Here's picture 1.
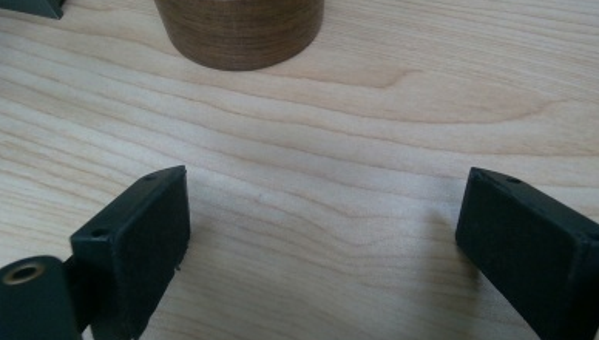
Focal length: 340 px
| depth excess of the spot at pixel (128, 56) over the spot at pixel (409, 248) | 35 mm |
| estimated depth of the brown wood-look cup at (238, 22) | 113 mm |
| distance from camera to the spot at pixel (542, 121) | 123 mm |
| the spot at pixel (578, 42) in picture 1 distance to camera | 143 mm |
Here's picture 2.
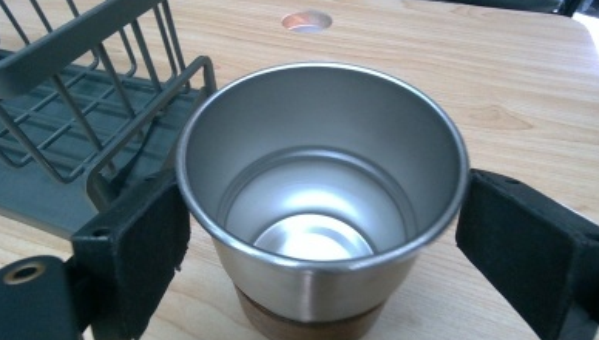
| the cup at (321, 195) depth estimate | 140 mm |
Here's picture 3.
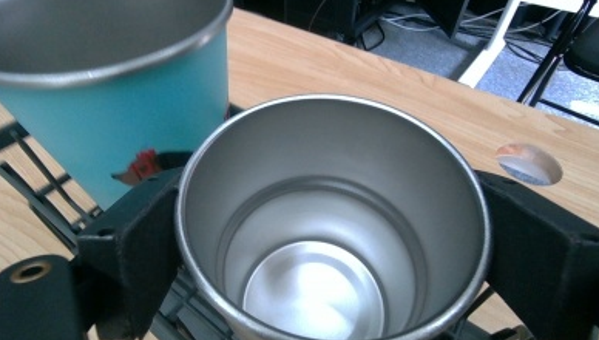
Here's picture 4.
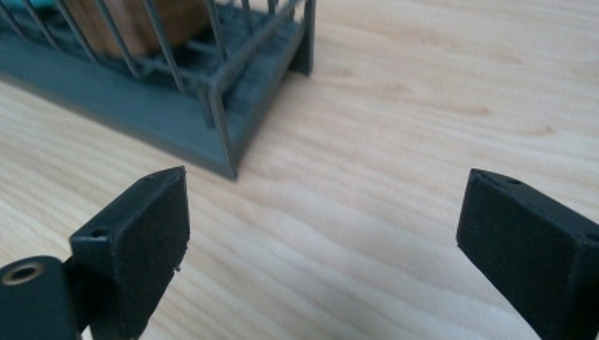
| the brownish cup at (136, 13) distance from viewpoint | 147 mm |
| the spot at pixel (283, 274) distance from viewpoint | 143 mm |
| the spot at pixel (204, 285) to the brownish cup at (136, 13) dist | 123 mm |
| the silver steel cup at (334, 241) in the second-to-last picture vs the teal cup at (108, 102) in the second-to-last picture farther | The silver steel cup |
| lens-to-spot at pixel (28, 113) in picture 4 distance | 206 mm |
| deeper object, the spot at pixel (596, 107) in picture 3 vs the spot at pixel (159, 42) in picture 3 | The spot at pixel (596, 107) in picture 3 |
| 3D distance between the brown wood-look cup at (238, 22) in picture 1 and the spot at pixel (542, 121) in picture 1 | 114 mm |
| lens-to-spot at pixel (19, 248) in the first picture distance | 99 mm |
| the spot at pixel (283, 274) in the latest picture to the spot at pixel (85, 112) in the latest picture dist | 153 mm |
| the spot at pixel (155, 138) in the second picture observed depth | 170 mm |
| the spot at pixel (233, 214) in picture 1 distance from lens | 105 mm |
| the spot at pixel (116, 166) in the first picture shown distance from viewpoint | 113 mm |
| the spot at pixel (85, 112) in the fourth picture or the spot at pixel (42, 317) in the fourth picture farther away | The spot at pixel (85, 112) in the fourth picture |
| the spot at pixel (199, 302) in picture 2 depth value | 146 mm |
